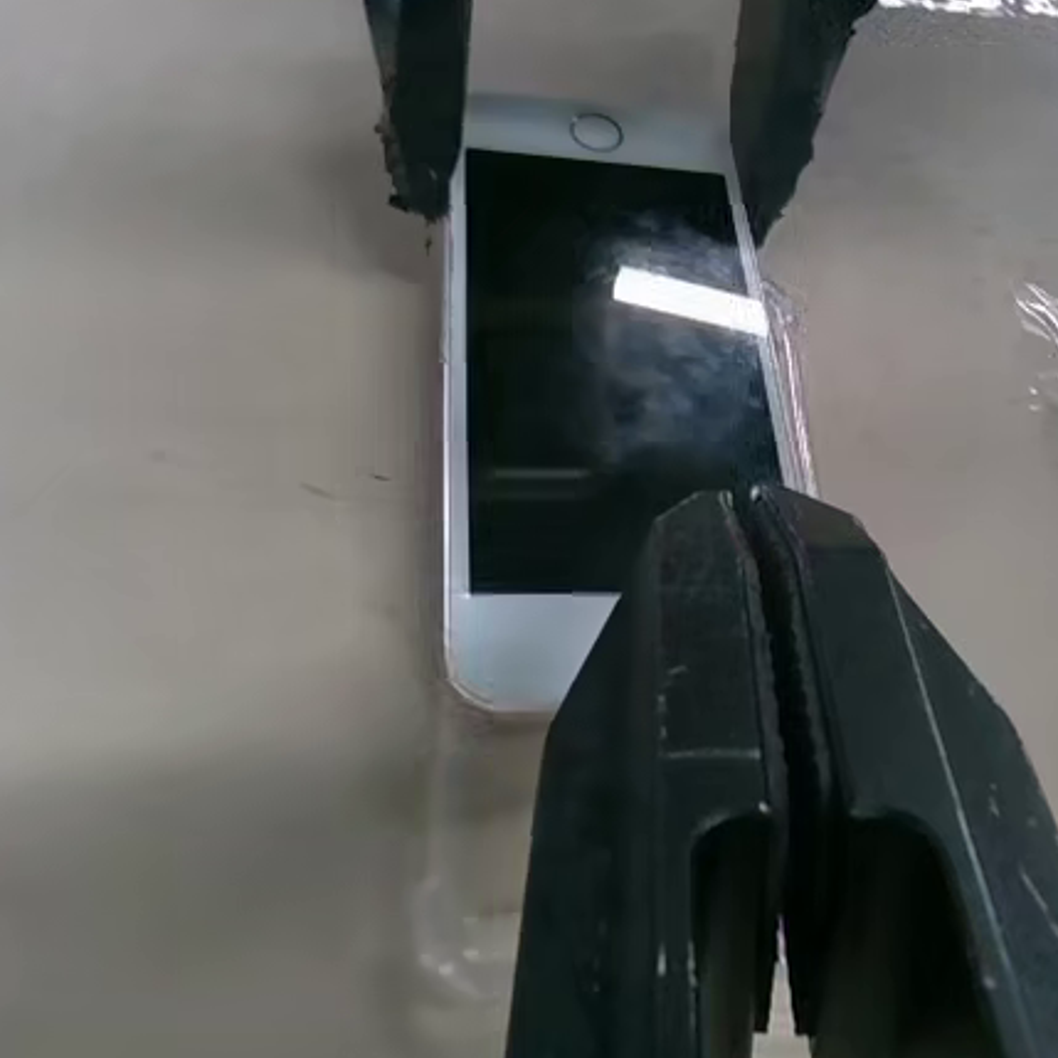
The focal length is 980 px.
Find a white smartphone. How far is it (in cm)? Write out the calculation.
Position in the image: (610, 363)
Endpoints: (445, 404), (783, 404)
Apparent size = 783 - 445 = 338 px
Physical size ≈ 5.6 cm
Distance from the camera = focal length · physical size / apparent size = 980 · 5.6 / 338 = 16.2 cm
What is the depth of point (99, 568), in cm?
13.7
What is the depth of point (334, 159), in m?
0.190
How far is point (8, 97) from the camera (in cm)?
18.9
